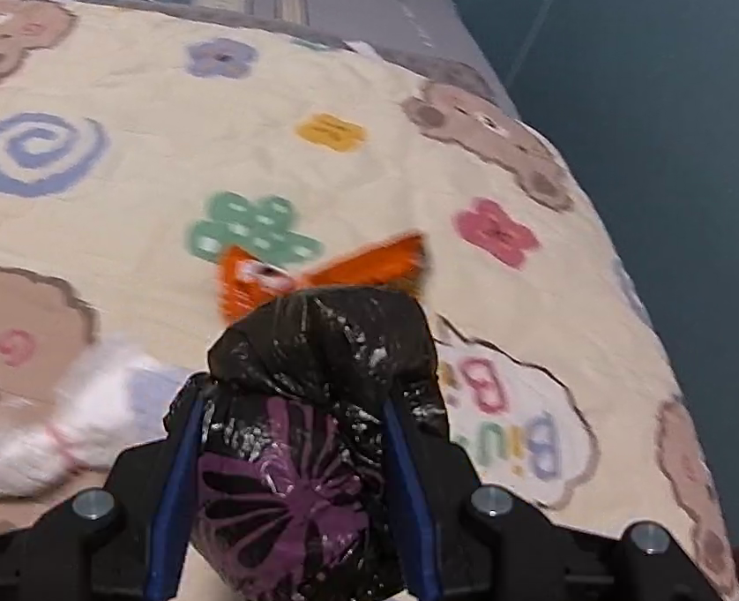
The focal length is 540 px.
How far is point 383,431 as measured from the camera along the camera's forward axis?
0.11 metres

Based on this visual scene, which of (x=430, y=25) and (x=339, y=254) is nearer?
(x=339, y=254)

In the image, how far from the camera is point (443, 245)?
449mm

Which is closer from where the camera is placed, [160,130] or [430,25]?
[160,130]

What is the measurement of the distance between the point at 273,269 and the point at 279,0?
72.2 cm

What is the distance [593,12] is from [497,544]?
1.53 m

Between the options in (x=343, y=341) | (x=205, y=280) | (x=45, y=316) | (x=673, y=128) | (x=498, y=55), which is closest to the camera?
(x=343, y=341)

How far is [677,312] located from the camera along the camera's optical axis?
0.90 metres

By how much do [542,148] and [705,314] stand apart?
0.47 metres

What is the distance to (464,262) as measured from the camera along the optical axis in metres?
0.45

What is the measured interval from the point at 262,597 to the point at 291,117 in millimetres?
458

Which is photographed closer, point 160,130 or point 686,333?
point 160,130

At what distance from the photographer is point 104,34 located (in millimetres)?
483

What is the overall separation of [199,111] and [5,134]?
0.18 m

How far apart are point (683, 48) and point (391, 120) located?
82.1cm

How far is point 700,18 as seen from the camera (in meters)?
0.86

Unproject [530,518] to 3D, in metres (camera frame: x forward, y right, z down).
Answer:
(0.079, 0.026, 0.034)

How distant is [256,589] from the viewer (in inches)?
3.90

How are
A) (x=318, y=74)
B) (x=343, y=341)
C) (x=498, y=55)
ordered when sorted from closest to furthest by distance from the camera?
1. (x=343, y=341)
2. (x=318, y=74)
3. (x=498, y=55)

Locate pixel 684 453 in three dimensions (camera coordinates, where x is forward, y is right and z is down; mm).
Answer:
(396, 274, 132)

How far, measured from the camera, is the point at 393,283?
33.0cm

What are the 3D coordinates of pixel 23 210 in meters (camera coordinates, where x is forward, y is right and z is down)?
(0.323, -0.243, -0.062)

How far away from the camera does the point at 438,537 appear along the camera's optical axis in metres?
0.08
